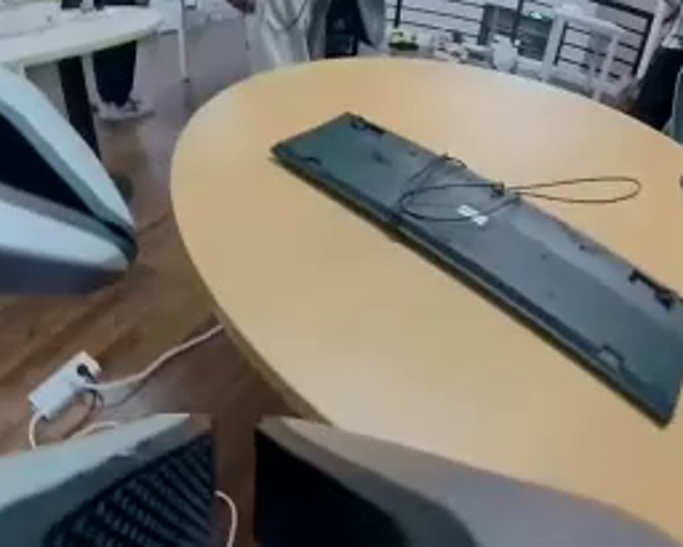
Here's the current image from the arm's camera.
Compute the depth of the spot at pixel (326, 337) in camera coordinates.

11.0 inches.

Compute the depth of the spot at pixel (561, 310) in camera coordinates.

12.2 inches.

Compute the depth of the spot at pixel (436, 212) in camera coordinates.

14.7 inches.

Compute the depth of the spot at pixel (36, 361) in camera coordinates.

37.4 inches.

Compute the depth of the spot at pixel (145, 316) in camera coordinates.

45.6 inches.

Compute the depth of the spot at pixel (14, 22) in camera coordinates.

35.8 inches.

